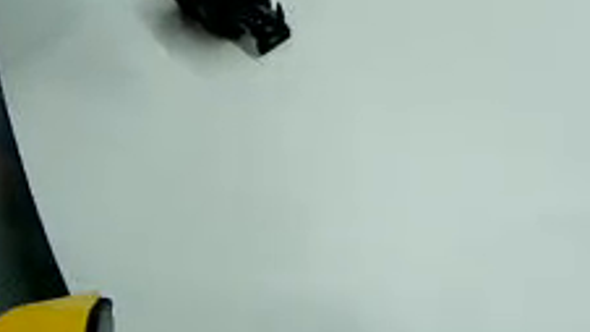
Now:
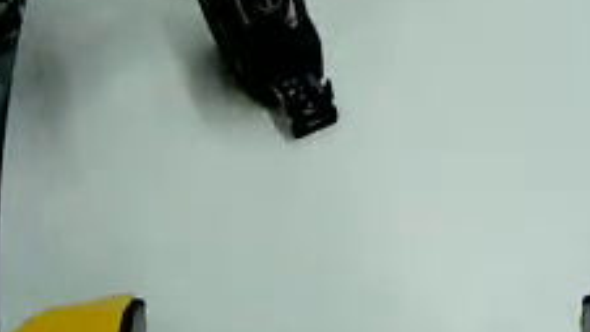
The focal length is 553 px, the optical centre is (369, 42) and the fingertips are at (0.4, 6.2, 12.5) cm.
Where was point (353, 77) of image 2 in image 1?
[298, 12]
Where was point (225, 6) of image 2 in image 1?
out of view
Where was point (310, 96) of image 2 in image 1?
[266, 20]
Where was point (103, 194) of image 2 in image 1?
[102, 151]
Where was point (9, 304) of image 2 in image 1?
[58, 247]
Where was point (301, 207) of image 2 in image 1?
[269, 141]
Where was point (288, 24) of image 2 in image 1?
out of view
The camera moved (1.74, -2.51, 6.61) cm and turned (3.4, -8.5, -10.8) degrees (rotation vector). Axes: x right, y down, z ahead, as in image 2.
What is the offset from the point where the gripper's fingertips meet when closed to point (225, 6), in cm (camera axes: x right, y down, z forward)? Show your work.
In image 1: out of view, so can't triangulate
Depth by eye ≈ 27.0 cm
Right of the camera ≈ -7.2 cm
Down from the camera ≈ -1.8 cm
From the fingertips = (right, down, depth) - fingertips = (-7.2, -1.8, 27.0) - (0.4, 6.2, 12.5) = (-7.6, -8.0, 14.5) cm
Would the fingertips close on that exact spot? no
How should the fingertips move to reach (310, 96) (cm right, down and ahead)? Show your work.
In image 1: (266, 20)
Lens distortion: small
Corrected for the turn = (266, 20) rotated by (-3.4, 8.5, 10.8) degrees = (352, 42)
Parallax in y = 42 - 96 = -54 px
Pixels from centre = 42 - 42 = 0 px
Depth = (focal length * move down - pixels from centre * move ahead) / parallax = (553 * (-2.51) - 0 * 6.61) / (-54) = (-1388.03 - 0) / (-54) = -1388.03 / (-54) = 25.7 cm
Right of the camera = (x - centre x) * depth / focal length = (310 - 369) * 25.7 / 553 = -2.7 cm
Down from the camera = (y - centre y) * depth / focal length = (96 - 42) * 25.7 / 553 = 2.5 cm
From the fingertips = (right, down, depth) - fingertips = (-2.7, 2.5, 25.7) - (0.4, 6.2, 12.5) = (-3.1, -3.7, 13.2) cm
Would the fingertips close on that exact spot? no
